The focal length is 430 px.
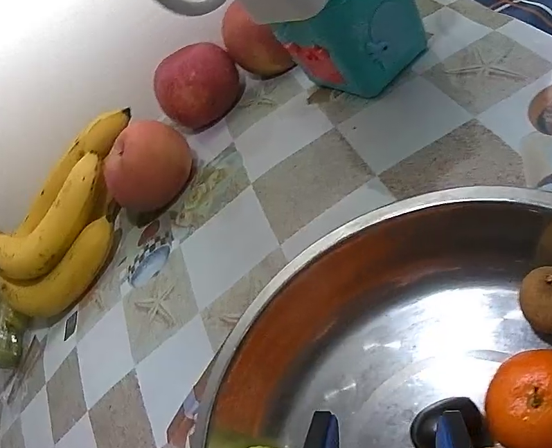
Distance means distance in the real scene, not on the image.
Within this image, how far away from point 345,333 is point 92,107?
1.166 feet

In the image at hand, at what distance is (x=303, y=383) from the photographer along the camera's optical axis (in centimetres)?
18.7

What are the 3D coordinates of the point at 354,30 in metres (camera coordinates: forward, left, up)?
(0.227, -0.038, 0.114)

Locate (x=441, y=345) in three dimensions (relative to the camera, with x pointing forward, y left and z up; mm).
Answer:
(163, -69, -51)

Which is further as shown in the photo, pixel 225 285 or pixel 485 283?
pixel 225 285

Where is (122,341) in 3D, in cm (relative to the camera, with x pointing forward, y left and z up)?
(28.7, 11.4, -7.8)

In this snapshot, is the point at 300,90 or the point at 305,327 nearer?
the point at 305,327

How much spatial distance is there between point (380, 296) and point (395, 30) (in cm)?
17.1

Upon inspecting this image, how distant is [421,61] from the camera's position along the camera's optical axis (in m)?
0.265

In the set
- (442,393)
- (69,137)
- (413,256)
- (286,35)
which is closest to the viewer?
(442,393)

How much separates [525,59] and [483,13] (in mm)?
70

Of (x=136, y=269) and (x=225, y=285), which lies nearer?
(x=225, y=285)

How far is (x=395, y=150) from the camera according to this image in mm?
232

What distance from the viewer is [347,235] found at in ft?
0.594

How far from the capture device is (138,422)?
245 millimetres

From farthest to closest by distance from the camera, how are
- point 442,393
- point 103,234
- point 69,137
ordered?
point 69,137
point 103,234
point 442,393

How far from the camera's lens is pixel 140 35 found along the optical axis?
1.228ft

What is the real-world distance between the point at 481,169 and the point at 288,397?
147 millimetres

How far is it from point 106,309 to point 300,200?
18.1 cm

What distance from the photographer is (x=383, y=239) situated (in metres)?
0.177

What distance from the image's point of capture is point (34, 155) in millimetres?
408

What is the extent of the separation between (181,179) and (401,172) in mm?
173

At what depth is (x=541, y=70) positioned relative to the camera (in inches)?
8.18
